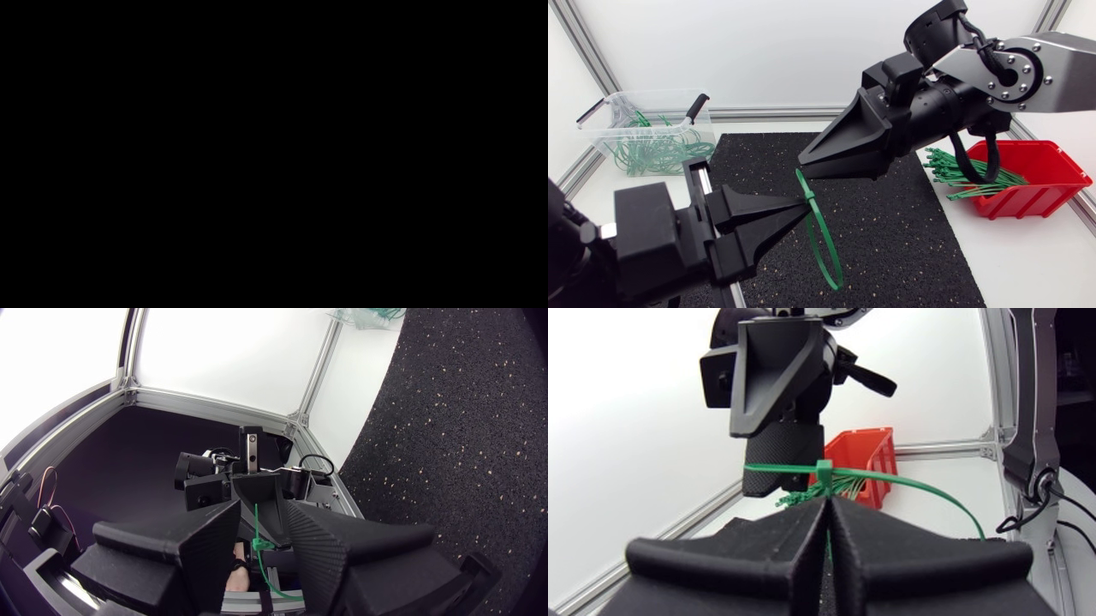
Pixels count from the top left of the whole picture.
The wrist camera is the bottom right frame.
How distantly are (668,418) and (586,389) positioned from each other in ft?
0.779

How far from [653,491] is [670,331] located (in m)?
0.415

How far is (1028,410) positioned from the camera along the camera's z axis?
0.294m

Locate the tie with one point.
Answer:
[927,488]

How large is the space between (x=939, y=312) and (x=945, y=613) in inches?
29.92

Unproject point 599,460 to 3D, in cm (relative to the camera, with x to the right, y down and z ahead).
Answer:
(-48.0, 1.6, 48.7)

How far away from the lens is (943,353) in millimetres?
661

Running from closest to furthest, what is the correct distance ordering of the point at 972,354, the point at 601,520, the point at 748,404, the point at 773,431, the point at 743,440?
1. the point at 748,404
2. the point at 773,431
3. the point at 601,520
4. the point at 972,354
5. the point at 743,440

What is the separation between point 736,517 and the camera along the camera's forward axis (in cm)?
67.5

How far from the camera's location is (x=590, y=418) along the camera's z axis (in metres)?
0.463

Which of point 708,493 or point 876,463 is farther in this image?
point 708,493

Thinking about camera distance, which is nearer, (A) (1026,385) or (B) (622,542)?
(A) (1026,385)

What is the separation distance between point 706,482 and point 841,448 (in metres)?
0.388

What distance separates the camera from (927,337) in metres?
0.661

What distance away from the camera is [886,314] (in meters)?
0.682

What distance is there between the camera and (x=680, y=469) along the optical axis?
27.00 inches

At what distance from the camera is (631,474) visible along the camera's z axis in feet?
1.837

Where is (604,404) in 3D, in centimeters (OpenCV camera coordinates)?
(-48.0, -10.7, 49.2)
